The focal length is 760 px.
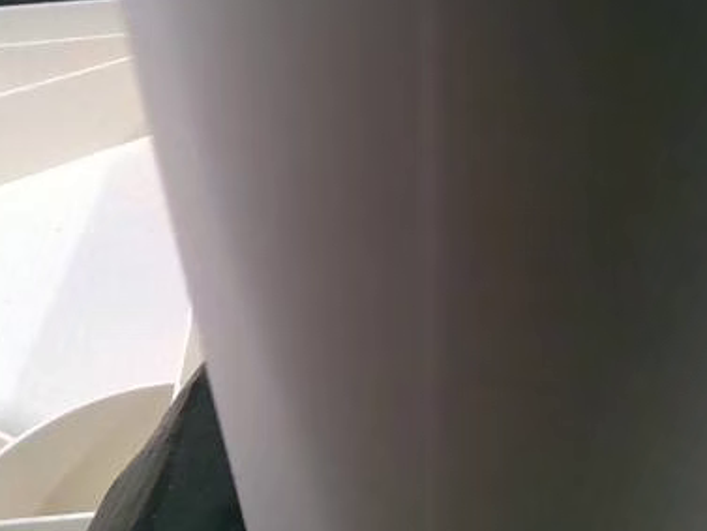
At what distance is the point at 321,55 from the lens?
1.74 inches

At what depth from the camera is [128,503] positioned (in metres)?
0.062

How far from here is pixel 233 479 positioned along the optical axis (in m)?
0.062

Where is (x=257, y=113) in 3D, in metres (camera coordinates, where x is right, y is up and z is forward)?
(-0.006, 0.010, 0.048)

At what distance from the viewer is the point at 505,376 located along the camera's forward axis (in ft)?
0.163

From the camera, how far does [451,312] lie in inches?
1.90

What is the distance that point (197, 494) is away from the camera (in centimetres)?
6.1

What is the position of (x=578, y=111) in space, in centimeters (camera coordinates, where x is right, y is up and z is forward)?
(1.3, 0.9, 4.1)

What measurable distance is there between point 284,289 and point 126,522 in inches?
0.95

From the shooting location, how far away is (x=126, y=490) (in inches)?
2.53

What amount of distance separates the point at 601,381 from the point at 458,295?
1.1cm

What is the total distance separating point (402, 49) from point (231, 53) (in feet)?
0.037

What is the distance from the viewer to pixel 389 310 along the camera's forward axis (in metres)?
0.050

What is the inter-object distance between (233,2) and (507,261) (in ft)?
0.074

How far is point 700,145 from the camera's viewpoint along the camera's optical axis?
42mm

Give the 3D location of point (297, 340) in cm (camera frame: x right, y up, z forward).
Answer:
(-0.4, -0.5, 5.4)
